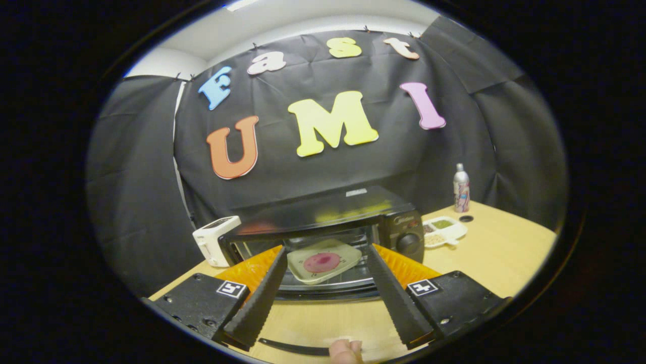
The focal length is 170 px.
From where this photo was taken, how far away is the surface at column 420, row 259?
20.9 cm
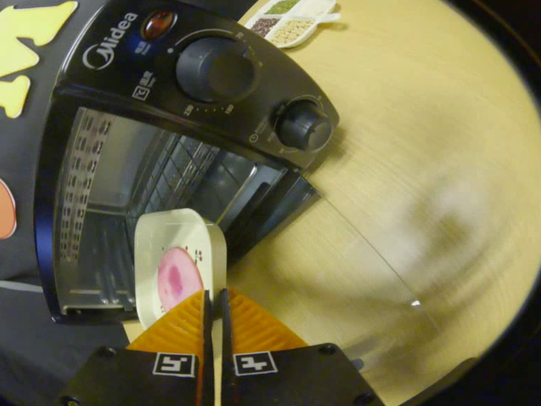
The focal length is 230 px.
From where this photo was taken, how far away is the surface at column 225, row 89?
8.3 cm
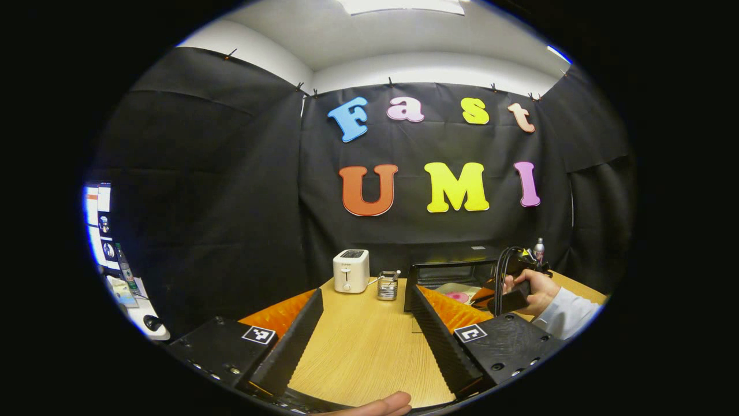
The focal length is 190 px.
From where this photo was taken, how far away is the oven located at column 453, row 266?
42.3 cm
